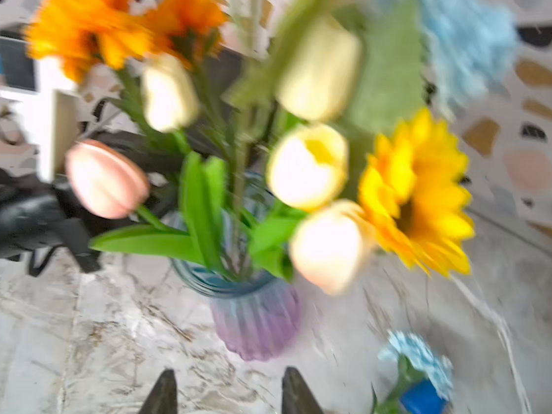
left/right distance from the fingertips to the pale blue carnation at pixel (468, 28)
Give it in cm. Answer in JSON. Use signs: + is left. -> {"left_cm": -9.3}
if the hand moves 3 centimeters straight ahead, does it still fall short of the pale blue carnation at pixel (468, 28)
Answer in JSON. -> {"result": true}
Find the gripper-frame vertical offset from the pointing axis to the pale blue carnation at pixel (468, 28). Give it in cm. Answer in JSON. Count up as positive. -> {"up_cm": 8.5}
